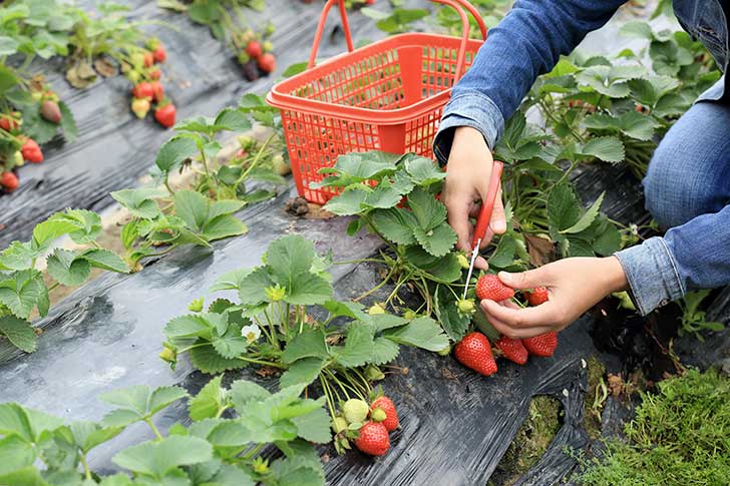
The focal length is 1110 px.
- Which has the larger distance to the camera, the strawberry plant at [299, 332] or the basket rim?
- The basket rim.
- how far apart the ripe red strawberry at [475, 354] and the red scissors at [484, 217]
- ~0.145 m.
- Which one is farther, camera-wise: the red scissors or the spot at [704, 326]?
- The spot at [704, 326].
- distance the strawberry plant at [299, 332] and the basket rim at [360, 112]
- ~0.305 m.
